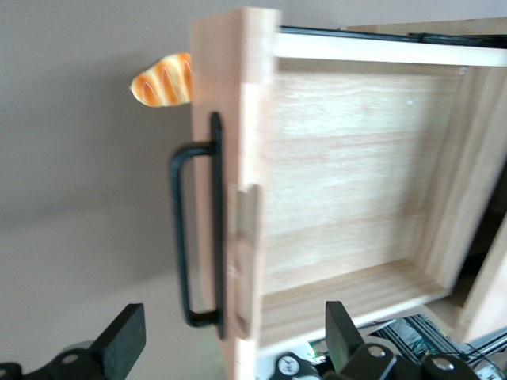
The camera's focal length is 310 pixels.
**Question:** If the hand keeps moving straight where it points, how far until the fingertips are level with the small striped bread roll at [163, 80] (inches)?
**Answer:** approximately 10.1 inches

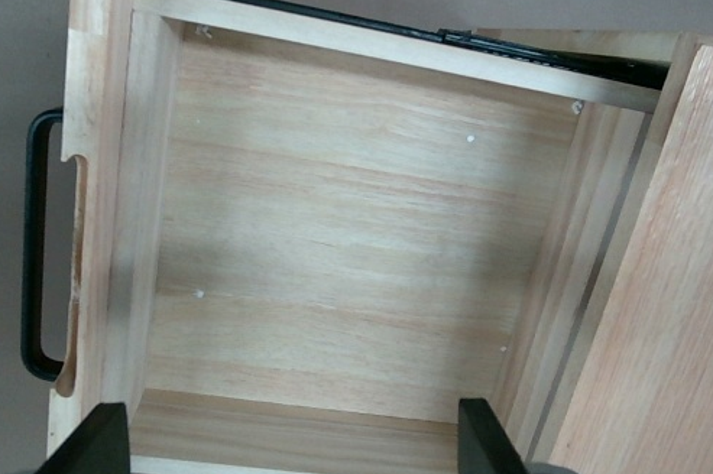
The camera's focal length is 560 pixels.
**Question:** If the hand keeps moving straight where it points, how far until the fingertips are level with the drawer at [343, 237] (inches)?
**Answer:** approximately 9.1 inches

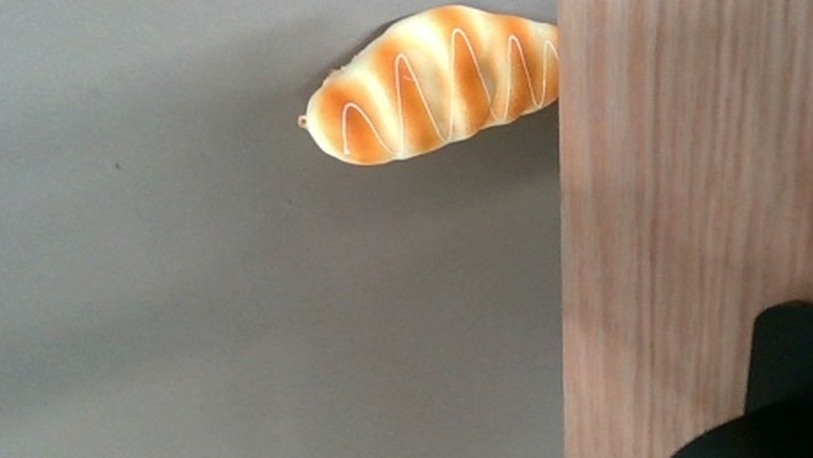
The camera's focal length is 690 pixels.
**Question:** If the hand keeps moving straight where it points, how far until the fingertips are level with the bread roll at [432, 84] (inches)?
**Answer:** approximately 6.4 inches

